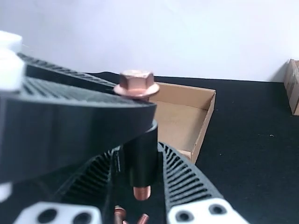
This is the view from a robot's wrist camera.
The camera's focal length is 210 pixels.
For this image, is the camera closer to the surface at (x=251, y=164) or not, when compared with the black sleeve seen at (x=140, y=160)?
A: Yes
B: No
Answer:
B
Does the surface at (x=246, y=24) appear deeper in the image than the surface at (x=111, y=187)?
A: Yes
B: No
Answer:
A
What distance separates the surface at (x=133, y=56) from the camera?
A: 20 inches
B: 3 inches
C: 6 inches
D: 11 inches
Answer:
A
Is the surface at (x=134, y=59) nearer to the point the photo was taken from than the surface at (x=264, y=49)?
A: Yes
B: No
Answer:
B
Compute the norm of the vector from the black sleeve seen at (x=140, y=160) to the surface at (x=264, y=49).
A: 16 inches
B: 11 inches
C: 7 inches
D: 5 inches
Answer:
A
